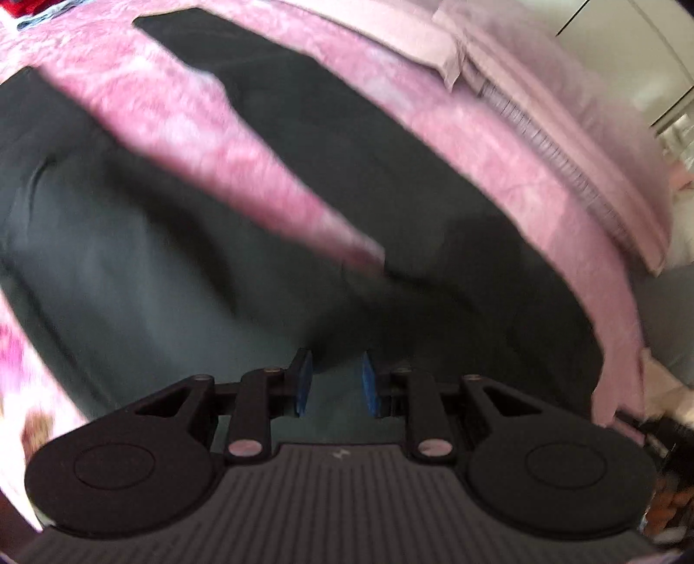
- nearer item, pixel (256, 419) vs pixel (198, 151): pixel (256, 419)
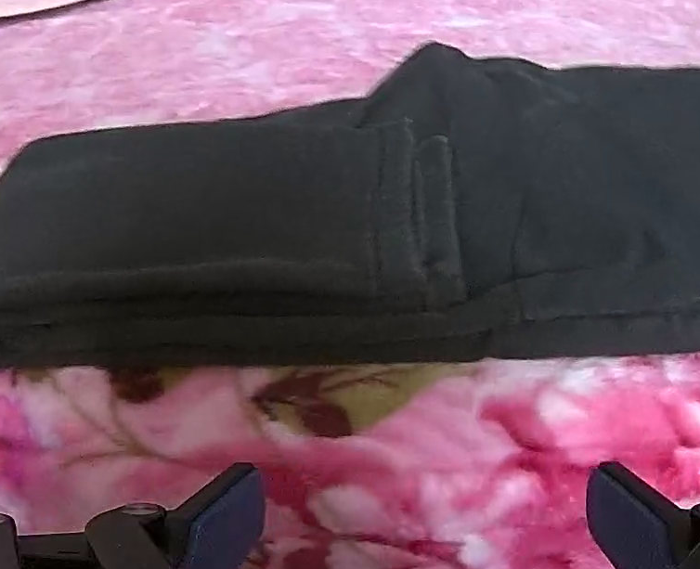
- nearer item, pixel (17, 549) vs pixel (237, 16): pixel (17, 549)
